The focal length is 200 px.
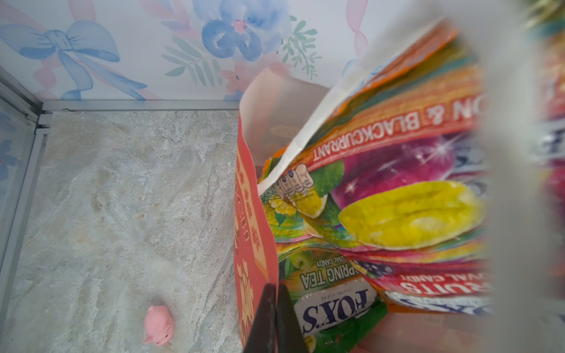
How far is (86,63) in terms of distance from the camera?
13.04 inches

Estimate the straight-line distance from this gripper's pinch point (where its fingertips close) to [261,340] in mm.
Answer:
32

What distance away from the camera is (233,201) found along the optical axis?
0.36 m

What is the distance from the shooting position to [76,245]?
0.967 ft

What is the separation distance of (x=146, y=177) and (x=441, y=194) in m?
0.40

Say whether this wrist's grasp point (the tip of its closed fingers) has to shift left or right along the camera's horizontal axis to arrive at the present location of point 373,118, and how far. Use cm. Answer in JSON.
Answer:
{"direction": "right", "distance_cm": 3.3}

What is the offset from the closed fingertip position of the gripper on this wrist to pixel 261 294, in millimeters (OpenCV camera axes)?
(-8, 0, 1)

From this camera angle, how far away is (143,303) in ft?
0.94

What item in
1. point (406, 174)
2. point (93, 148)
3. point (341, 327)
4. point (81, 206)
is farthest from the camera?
point (93, 148)

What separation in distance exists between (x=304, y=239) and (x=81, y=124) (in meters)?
0.44

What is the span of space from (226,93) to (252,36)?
0.429 feet

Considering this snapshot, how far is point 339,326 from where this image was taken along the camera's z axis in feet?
0.57

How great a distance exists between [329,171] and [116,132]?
43.1 cm

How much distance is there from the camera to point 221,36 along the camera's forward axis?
0.33 meters

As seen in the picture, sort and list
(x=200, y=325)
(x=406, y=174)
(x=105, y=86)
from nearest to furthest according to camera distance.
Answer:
(x=406, y=174) < (x=200, y=325) < (x=105, y=86)

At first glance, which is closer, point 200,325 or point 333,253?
point 333,253

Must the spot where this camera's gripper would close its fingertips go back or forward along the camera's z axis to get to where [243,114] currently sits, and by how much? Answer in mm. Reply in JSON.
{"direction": "forward", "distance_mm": 21}

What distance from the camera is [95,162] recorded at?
1.112ft

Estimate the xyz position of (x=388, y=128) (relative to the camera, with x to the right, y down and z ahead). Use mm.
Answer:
(36, -16, 64)

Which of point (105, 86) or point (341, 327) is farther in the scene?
point (105, 86)

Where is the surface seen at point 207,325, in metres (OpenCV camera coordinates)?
(-0.106, 0.199, 0.292)

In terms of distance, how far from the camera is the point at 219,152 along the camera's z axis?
0.39 meters

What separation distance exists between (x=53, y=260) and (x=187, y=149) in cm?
24.0

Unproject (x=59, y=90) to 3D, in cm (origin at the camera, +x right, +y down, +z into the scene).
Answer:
(-40.5, -15.7, 36.5)

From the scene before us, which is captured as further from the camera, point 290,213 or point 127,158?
point 127,158

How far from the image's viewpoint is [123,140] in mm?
361

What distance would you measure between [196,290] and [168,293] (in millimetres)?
39
